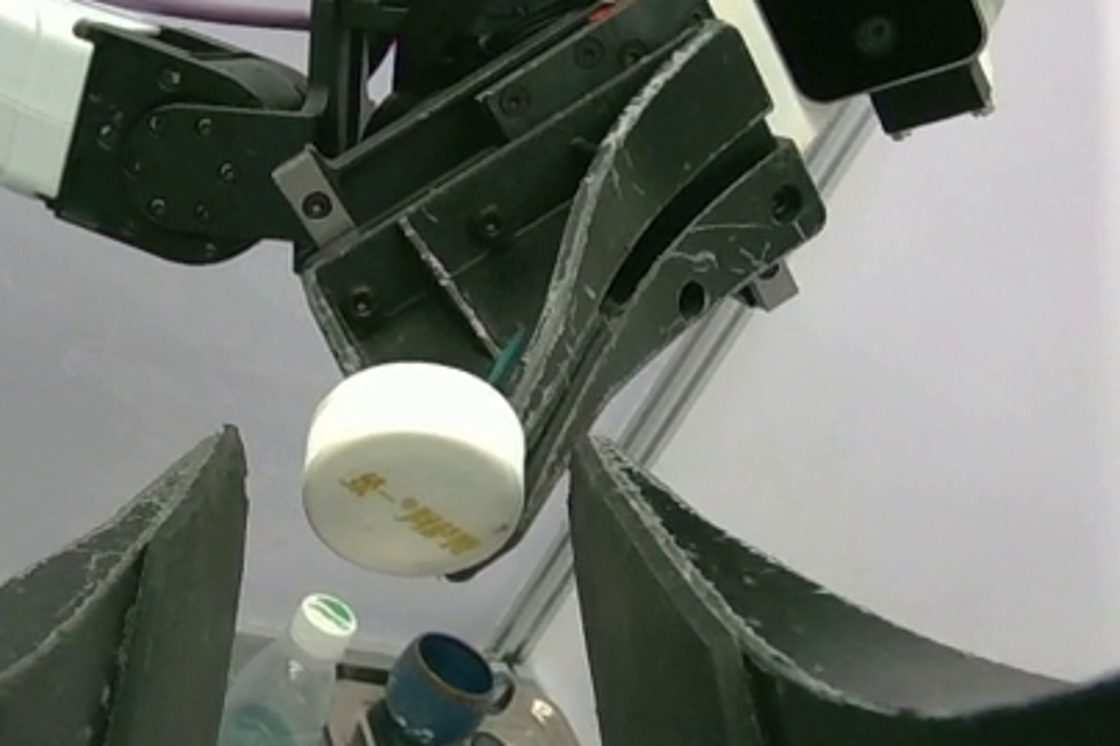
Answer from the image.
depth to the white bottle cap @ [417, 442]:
5.3 inches
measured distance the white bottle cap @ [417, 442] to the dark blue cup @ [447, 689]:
30.0 inches
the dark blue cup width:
3.6 inches
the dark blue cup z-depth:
33.2 inches
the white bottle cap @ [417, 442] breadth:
1.1 inches
